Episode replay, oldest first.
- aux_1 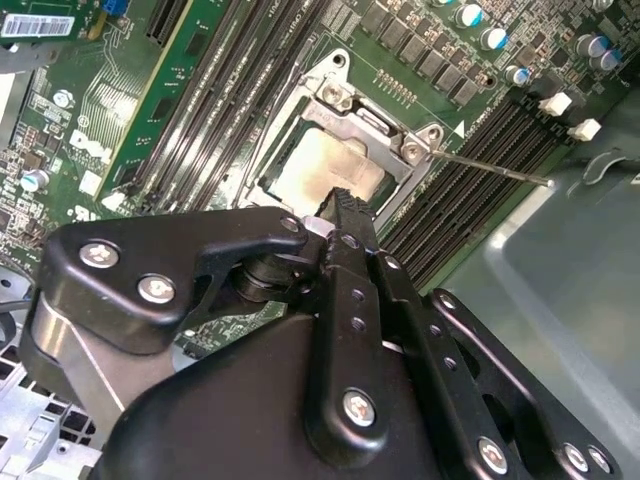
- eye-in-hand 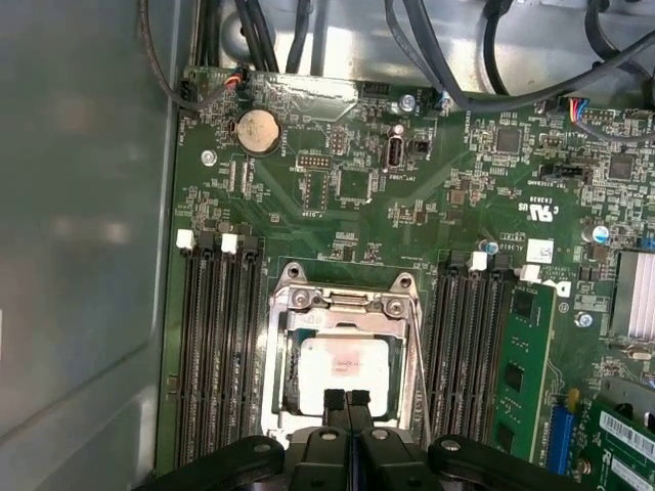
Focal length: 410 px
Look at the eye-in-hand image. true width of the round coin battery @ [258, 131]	20 mm
